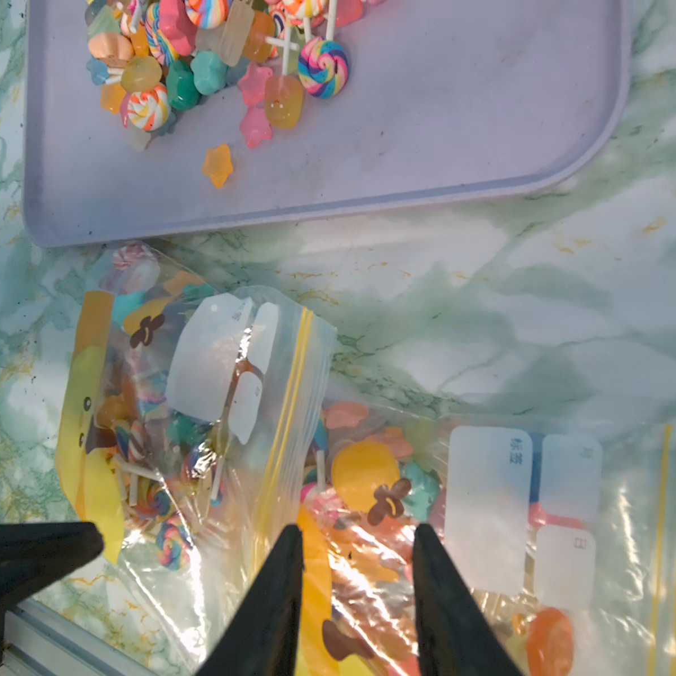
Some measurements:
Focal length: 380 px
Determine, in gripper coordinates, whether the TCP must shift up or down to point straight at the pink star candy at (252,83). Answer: Up
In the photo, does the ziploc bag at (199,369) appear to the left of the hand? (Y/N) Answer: Y
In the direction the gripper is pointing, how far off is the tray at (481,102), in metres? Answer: 0.13 m
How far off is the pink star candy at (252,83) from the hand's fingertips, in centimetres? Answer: 22 cm
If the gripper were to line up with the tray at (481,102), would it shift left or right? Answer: Right
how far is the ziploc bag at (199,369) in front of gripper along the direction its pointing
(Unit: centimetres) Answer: 9 cm
